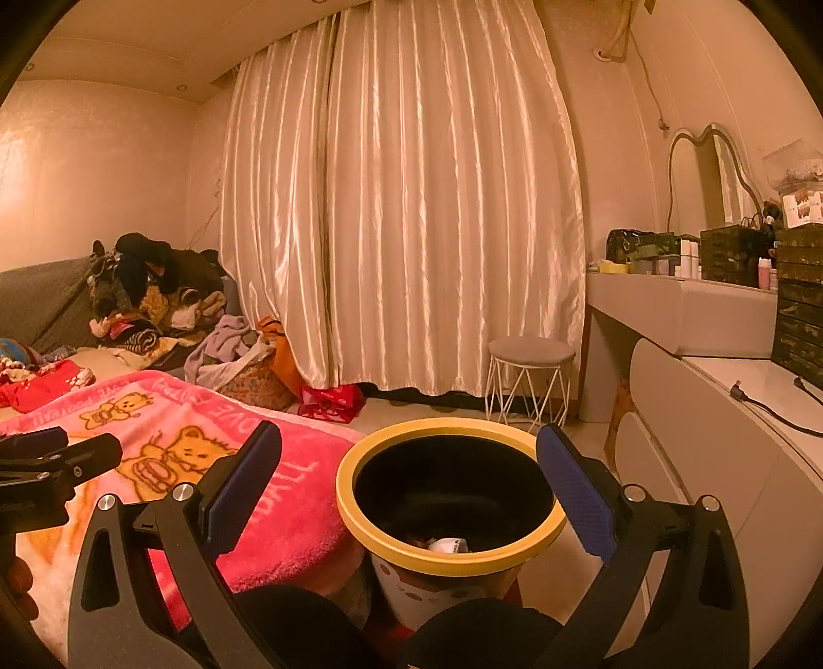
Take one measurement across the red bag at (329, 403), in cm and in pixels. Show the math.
Physical size ~ 34.7 cm
Opposite edges: (301, 403), (364, 403)
Size in pixels = 364 - 301 = 63 px
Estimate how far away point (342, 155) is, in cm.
145.3
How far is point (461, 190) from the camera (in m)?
1.335
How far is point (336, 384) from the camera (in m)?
1.685
